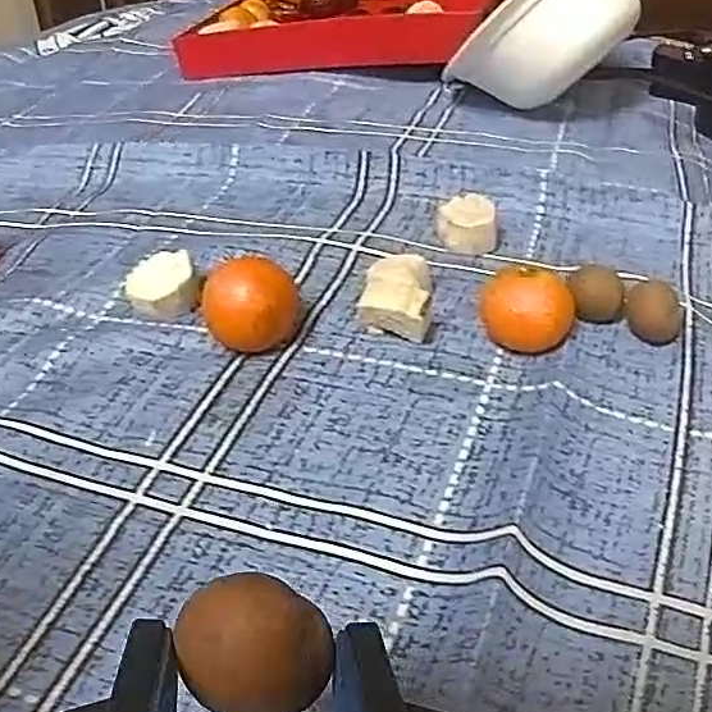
In a smallest-to-largest lineup, would putting the round brown fruit located at (249, 639) after the white bowl located at (576, 3) be a mistake?
yes
First claim: the round brown fruit located at (249, 639) is closer to the camera than the white fruit chunk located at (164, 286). Second claim: the white fruit chunk is closer to the camera than the round brown fruit located at (249, 639). Which should be rejected, the second claim or the first claim?
the second claim
If someone assumed the round brown fruit located at (249, 639) was exactly as large as the white bowl located at (576, 3), would they underestimate or overestimate the size of the round brown fruit located at (249, 639)?
overestimate
Assuming the white fruit chunk and the round brown fruit located at (249, 639) were identical in real size, which would cover more pixels, the white fruit chunk or the round brown fruit located at (249, 639)?
the round brown fruit
